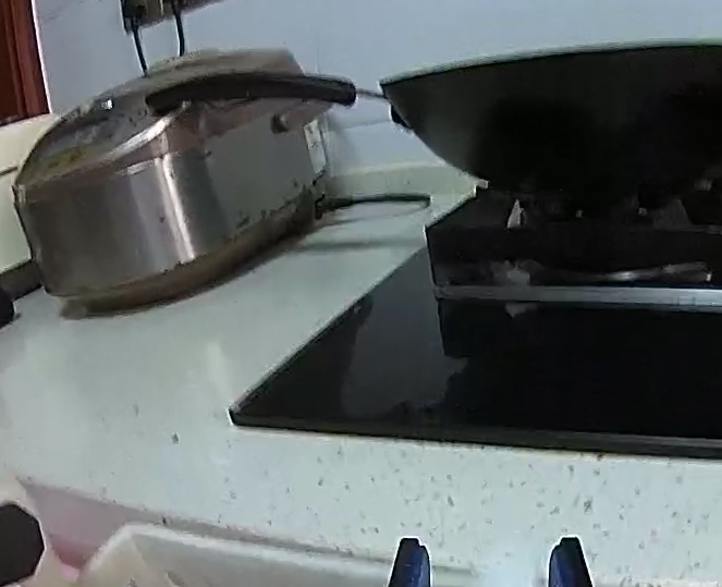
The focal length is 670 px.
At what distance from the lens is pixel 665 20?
2.050 feet

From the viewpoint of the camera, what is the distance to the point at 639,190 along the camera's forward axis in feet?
1.215

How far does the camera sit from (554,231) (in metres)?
0.395

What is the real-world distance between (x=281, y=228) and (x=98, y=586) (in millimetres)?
532

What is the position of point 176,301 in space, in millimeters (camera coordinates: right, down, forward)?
(-169, 3, 603)

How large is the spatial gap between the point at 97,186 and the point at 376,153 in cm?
40.0

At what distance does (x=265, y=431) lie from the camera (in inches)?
13.11

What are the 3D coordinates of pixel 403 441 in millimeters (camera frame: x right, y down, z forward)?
(19, 66, 296)

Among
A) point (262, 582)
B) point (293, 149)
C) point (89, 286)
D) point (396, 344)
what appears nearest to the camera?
point (262, 582)

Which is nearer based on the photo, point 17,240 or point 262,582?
point 262,582

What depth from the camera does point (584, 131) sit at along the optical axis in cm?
34.3

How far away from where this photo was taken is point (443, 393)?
0.321m

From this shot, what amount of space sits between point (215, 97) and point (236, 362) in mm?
219

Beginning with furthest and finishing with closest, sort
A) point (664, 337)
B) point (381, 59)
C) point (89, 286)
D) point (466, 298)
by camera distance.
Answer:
point (381, 59) > point (89, 286) > point (466, 298) > point (664, 337)

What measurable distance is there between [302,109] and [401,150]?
0.191 m

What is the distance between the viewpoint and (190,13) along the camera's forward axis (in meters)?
0.887

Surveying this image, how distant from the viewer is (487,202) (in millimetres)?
443

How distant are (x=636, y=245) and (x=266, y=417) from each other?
0.231 metres

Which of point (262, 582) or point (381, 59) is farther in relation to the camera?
point (381, 59)

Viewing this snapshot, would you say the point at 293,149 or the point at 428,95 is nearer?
the point at 428,95

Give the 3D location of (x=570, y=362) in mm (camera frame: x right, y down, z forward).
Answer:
(105, 34, 326)

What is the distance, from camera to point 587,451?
25.9cm

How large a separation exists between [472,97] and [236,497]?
245mm
